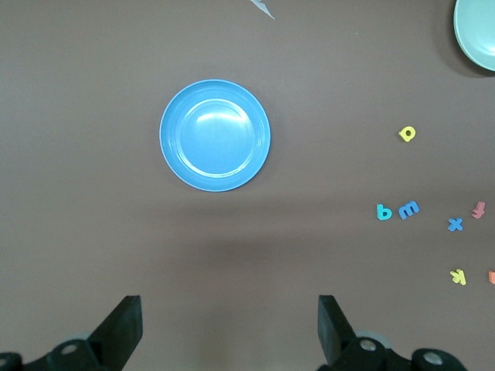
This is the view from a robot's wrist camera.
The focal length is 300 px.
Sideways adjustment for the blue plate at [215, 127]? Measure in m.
left: 0.054
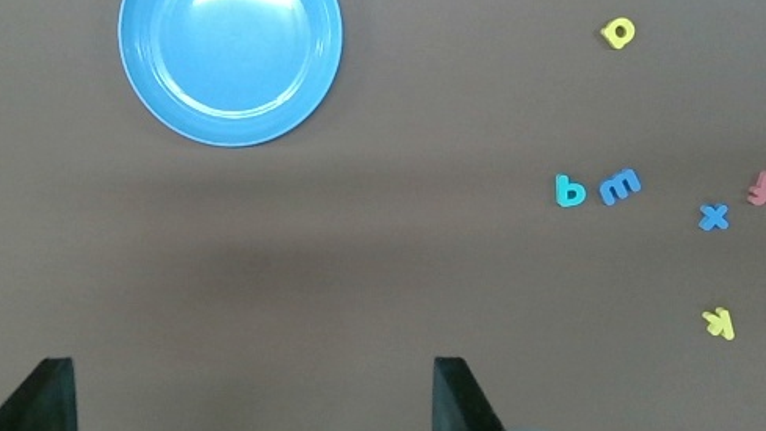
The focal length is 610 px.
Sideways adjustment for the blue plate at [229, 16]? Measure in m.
left: 0.049
